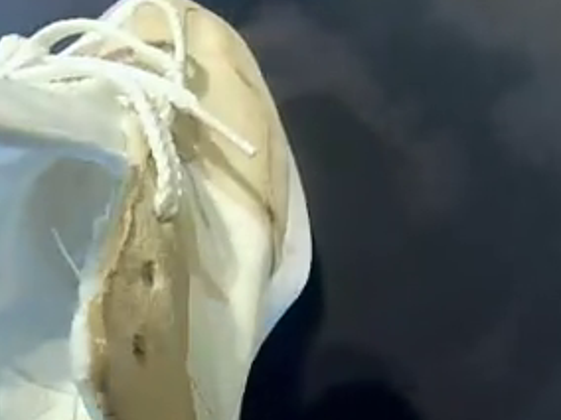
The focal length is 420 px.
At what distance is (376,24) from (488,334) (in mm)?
244

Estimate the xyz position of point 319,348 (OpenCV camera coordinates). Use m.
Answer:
(0.022, 0.073, 0.214)

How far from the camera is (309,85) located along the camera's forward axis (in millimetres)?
291

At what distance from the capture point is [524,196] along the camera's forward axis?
0.784 feet

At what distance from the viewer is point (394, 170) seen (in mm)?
255

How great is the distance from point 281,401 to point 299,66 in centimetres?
23.1

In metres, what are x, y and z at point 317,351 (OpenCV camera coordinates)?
(0.021, 0.075, 0.213)

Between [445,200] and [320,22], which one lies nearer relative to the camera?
[445,200]

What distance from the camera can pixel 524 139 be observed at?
257 mm

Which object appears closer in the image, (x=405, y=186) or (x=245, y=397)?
(x=245, y=397)

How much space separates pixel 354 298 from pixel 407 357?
0.144ft

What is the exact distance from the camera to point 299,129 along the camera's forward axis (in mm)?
276

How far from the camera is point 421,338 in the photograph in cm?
21.0

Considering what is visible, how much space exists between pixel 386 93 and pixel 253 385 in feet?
0.695

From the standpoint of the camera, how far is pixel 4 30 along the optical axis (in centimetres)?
41.8

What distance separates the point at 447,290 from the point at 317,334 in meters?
0.079

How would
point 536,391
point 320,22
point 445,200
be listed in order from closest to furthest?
1. point 536,391
2. point 445,200
3. point 320,22

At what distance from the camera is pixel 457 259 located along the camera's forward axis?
0.226 meters

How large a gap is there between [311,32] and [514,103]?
16.3 cm

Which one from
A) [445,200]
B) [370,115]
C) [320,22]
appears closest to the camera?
[445,200]

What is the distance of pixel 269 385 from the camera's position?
0.208 meters

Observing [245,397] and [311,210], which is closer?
[245,397]

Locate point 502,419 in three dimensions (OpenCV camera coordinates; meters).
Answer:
(0.129, 0.102, 0.185)
